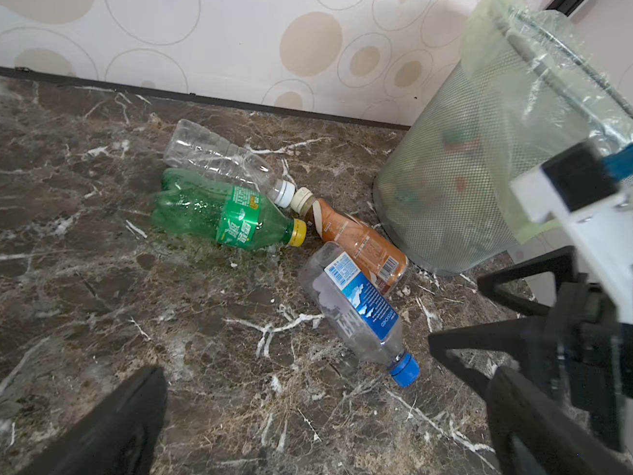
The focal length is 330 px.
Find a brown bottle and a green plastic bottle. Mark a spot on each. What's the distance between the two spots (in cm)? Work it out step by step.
Brown bottle: at (382, 262), depth ≈ 38.7 cm
Green plastic bottle: at (220, 211), depth ≈ 33.0 cm
Offset in the image plane ≈ 18.4 cm
Depth offset = 38.7 − 33.0 = 5.7 cm
Distance = √(offset in the image plane² + depth offset²) = √(18.4² + 5.7²) = 19.3 cm
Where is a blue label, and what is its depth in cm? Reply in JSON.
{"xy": [343, 271], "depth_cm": 35.8}
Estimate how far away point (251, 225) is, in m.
0.338
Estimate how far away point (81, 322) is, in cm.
27.3
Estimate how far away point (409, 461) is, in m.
0.336
